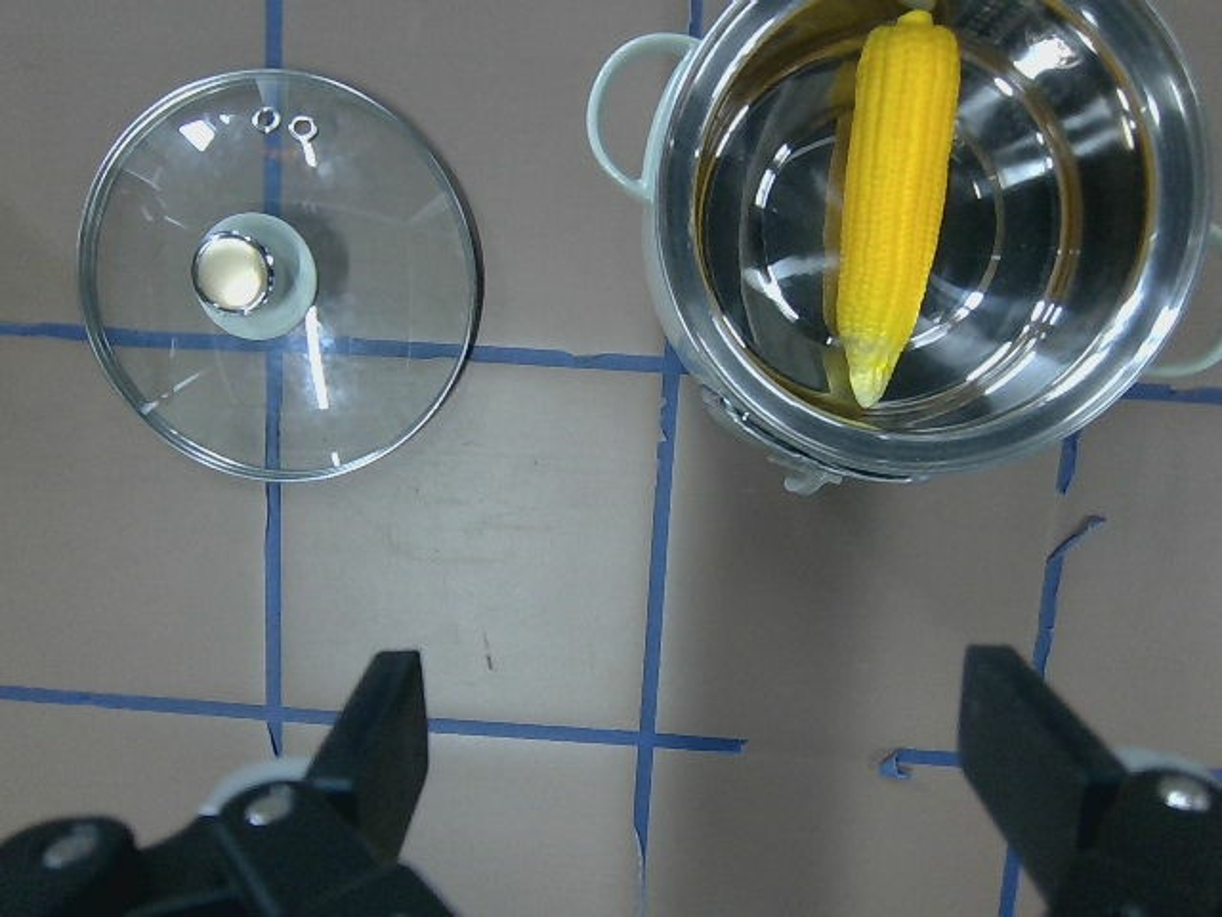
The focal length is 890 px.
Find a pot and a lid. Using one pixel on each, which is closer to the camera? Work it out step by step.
Pot: pixel (1075, 228), depth ≈ 42.7 cm
Lid: pixel (281, 276), depth ≈ 47.9 cm
Compare the depths: 42.7 < 47.9
Closer to the camera: pot
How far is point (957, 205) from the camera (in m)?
0.468
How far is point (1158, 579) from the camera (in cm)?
53.7
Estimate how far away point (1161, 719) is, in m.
0.550
